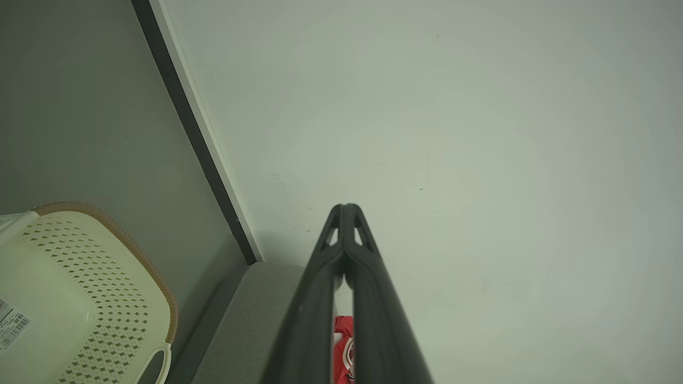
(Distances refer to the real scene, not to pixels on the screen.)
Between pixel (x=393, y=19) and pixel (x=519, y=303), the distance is 907 millimeters.
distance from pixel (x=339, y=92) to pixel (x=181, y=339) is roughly 708 millimeters
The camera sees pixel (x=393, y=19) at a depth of 481 millimeters.
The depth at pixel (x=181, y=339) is 622 millimeters.
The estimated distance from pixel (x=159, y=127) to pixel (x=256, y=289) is 471 millimeters.
